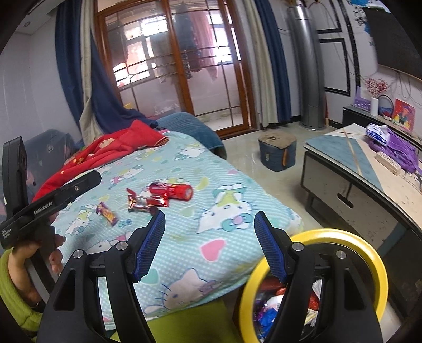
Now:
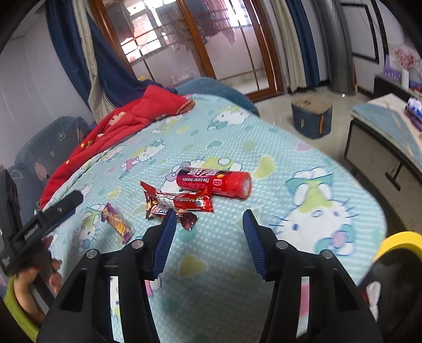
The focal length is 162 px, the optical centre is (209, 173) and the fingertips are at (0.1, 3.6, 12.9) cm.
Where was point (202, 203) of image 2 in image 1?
[162, 201]
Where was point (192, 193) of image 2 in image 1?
[157, 196]
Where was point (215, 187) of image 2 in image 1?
[170, 192]
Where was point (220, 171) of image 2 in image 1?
[174, 184]
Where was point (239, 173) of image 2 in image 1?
[185, 185]
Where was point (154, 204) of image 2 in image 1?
[134, 202]
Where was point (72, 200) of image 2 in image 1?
[89, 181]
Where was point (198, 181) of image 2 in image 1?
[161, 188]
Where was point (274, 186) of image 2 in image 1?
[206, 194]
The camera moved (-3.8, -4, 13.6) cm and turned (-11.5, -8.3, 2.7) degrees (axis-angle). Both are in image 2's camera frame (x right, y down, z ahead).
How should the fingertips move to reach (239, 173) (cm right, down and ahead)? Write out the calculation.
Same point in image 1: (185, 185)
Lens distortion: small
Corrected for the turn = (185, 185) rotated by (11.5, 8.3, -2.7) degrees = (208, 153)
Disparity in x = 208 − 239 = -31 px
Pixels from centre = 208 − 209 = -1 px
Depth = (focal length × move right − pixels from centre × move ahead) / disparity = (162 × (-3.8) − (-1) × 13.6) / (-31) = (-615.6 − (-13.6)) / (-31) = -602 / (-31) = 19.4 cm
Right of the camera = (x − centre x) × depth / focal length = (239 − 209) × 19.4 / 162 = 3.6 cm
Down from the camera = (y − centre y) × depth / focal length = (173 − 173) × 19.4 / 162 = 0.0 cm
Offset = (right, down, depth) − fingertips = (3.6, 0.0, 19.4) − (0.1, 3.6, 12.9) = (3.5, -3.6, 6.5) cm
Would closing now pinch that exact spot? no
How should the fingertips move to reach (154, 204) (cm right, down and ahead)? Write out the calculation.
Same point in image 1: (134, 202)
Lens distortion: too large to triangulate
Depth ≈ 20.8 cm
Right of the camera ≈ -7.5 cm
Down from the camera ≈ 4.2 cm
Offset = (right, down, depth) − fingertips = (-7.5, 4.2, 20.8) − (0.1, 3.6, 12.9) = (-7.6, 0.6, 7.9) cm
Would closing now pinch that exact spot? no
